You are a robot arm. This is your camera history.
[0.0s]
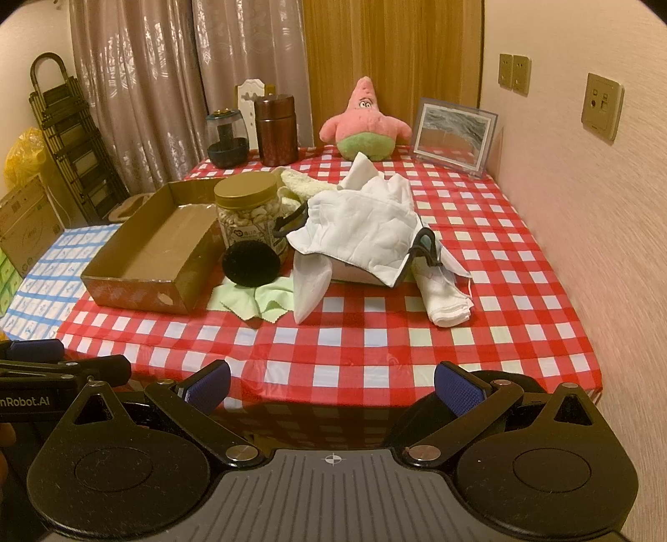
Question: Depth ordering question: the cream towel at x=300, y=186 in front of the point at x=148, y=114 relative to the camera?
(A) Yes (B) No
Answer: A

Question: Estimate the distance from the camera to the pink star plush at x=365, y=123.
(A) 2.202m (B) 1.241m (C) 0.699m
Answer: C

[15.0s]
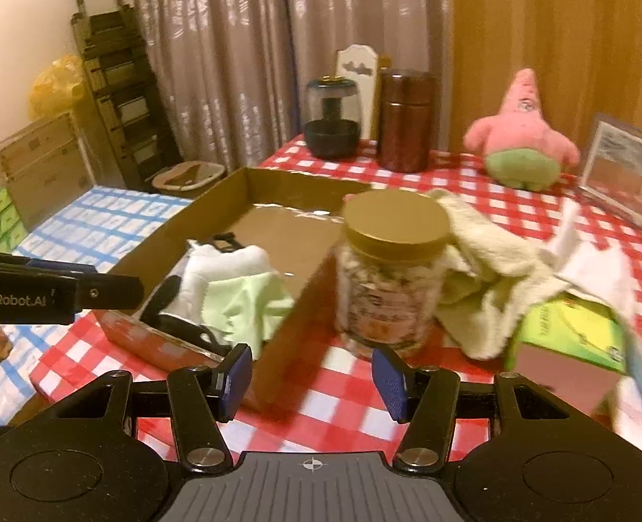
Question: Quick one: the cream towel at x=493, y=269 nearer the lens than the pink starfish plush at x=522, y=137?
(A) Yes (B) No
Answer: A

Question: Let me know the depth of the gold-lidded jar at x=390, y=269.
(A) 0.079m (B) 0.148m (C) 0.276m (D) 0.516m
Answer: C

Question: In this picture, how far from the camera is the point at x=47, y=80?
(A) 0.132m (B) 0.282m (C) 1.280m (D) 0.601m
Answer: C

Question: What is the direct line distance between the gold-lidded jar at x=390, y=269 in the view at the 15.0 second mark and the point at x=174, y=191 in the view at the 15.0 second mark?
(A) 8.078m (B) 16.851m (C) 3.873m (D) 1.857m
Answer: D

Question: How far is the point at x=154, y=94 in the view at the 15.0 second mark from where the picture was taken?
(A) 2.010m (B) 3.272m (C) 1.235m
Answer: A

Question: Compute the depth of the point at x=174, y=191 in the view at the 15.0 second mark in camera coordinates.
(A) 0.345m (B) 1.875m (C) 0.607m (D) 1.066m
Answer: B

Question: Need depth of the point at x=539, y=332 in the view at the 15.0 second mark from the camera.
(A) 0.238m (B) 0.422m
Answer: A

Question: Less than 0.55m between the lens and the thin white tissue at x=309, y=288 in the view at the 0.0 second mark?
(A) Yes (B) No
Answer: A

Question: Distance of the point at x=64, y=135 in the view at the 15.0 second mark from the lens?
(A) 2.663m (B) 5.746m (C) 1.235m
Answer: C

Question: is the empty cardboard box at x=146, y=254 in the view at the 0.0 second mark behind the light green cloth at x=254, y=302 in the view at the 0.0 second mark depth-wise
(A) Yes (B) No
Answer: A

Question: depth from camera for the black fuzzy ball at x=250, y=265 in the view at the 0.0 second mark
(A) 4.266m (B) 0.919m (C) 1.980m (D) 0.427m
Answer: D

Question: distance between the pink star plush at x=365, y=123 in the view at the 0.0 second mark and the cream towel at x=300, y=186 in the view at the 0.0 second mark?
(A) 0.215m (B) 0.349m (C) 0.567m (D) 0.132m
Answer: B

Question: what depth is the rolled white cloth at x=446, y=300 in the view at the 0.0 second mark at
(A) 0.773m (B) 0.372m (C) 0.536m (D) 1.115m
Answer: B

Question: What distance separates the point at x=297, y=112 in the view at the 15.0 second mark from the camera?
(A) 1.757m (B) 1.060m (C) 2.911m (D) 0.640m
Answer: A

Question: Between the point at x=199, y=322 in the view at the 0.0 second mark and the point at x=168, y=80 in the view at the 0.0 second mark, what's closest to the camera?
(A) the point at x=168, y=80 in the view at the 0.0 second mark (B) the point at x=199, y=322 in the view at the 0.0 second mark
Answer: B

